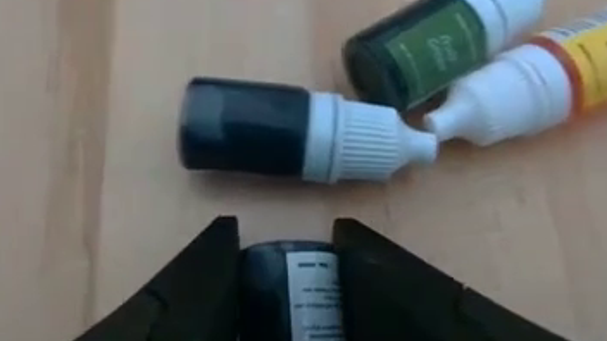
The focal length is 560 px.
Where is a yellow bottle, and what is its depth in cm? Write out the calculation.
Position in the image: (578, 62)
Endpoints: (530, 41), (564, 120)
Apparent span = √((564 − 530)² + (120 − 41)²) = 86 px
Actual span ≈ 1.5 cm
Distance = focal length × actual span ÷ apparent span = 560 × 1.5 ÷ 86 = 9.8 cm
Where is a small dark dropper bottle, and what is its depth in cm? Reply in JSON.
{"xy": [294, 338], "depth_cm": 8.3}
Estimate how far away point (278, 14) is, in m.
0.12
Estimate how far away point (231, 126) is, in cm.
9.5
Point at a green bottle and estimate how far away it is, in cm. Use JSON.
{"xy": [431, 35], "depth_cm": 9.8}
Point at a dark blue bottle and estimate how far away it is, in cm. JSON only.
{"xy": [276, 130], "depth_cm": 9.5}
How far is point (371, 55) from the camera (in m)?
0.10
